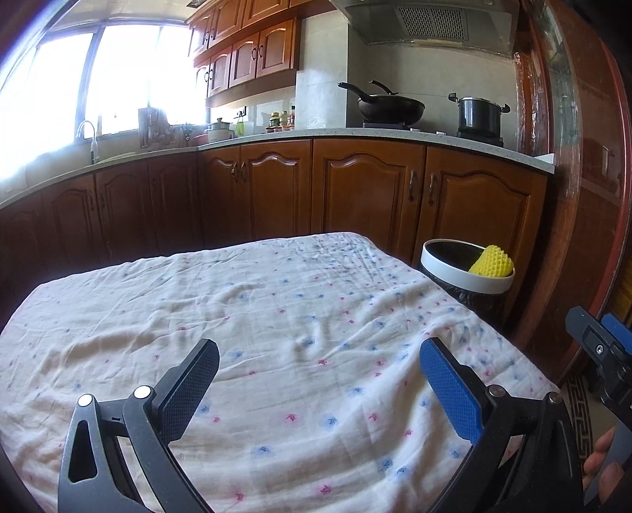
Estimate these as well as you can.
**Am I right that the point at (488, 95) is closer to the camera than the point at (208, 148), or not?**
Yes.

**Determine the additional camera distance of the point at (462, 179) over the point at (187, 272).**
27.4 centimetres.

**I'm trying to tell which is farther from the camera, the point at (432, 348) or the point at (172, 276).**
The point at (172, 276).

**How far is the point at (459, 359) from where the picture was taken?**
22.0 centimetres.

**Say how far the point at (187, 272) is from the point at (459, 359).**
42.5 centimetres.

